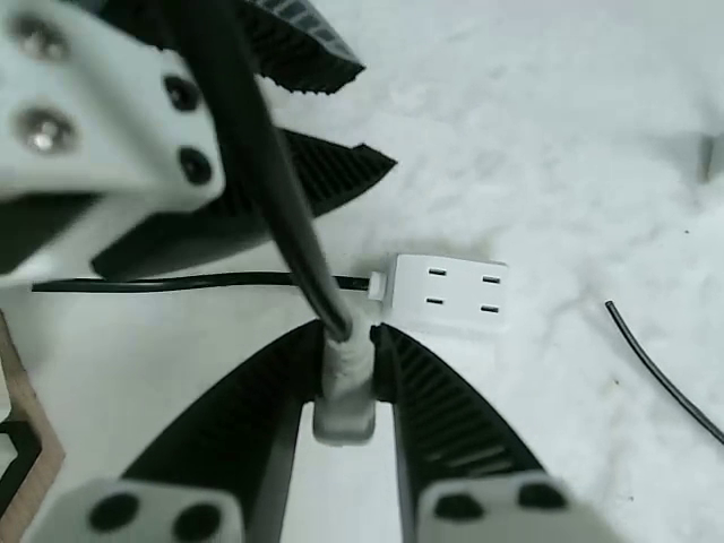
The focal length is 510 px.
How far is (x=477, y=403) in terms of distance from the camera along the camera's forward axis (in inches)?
3.98

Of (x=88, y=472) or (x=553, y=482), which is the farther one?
(x=88, y=472)

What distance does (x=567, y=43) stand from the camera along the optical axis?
26.9 centimetres

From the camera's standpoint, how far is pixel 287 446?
4.04 inches

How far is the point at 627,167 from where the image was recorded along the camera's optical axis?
0.807ft

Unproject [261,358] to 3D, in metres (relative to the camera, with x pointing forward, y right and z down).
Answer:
(0.116, -0.021, 0.021)

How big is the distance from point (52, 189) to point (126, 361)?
0.507 ft

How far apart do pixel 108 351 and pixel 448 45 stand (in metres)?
0.215

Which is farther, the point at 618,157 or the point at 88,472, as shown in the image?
the point at 618,157

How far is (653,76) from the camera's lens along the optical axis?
266 mm

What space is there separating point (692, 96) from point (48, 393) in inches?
12.82

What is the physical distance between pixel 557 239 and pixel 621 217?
0.111 feet

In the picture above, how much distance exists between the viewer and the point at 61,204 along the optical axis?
6.8cm

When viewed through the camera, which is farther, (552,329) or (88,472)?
(552,329)

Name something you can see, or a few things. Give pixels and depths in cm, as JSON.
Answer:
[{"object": "white socket block", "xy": [447, 294], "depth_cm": 21.1}, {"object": "table", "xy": [542, 135], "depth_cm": 24.9}, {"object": "white plug", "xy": [343, 398], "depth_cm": 12.0}]

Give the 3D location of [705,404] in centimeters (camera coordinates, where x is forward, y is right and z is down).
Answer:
(21.1, 14.4, 5.8)

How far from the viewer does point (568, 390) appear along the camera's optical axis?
0.686 feet

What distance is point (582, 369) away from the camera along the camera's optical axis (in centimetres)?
21.3
